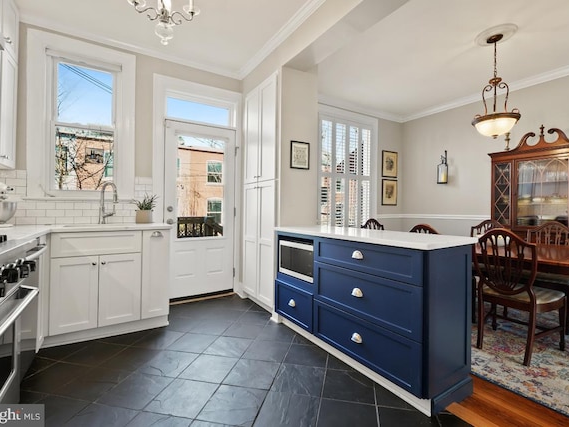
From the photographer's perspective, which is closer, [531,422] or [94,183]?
[531,422]

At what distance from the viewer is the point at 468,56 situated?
3.34 meters

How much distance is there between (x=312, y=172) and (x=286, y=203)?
45 centimetres

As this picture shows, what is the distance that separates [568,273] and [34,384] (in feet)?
11.8

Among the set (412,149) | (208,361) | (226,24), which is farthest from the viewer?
(412,149)

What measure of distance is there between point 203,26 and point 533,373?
386 centimetres

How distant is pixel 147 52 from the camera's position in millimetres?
3341

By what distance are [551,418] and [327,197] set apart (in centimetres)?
364

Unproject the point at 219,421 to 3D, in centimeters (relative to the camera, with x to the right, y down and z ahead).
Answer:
(-33, 107, 156)

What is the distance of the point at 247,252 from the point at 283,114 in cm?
163

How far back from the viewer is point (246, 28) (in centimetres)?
292

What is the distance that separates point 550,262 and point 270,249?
2.29m

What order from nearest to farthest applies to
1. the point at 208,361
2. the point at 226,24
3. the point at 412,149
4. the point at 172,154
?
the point at 208,361, the point at 226,24, the point at 172,154, the point at 412,149

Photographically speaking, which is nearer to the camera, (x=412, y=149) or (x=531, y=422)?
(x=531, y=422)

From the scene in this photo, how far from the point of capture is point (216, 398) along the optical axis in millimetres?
1750

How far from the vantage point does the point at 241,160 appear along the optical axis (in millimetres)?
3832

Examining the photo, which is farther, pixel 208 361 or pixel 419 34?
pixel 419 34

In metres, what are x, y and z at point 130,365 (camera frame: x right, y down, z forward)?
(-1.06, 1.05, 2.13)

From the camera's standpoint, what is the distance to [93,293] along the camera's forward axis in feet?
8.26

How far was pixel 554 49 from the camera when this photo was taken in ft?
10.4

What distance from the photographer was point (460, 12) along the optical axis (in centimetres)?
261

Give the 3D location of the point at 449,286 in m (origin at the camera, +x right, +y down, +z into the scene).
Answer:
(0.93, 0.41, 1.67)

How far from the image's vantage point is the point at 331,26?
91.0 inches
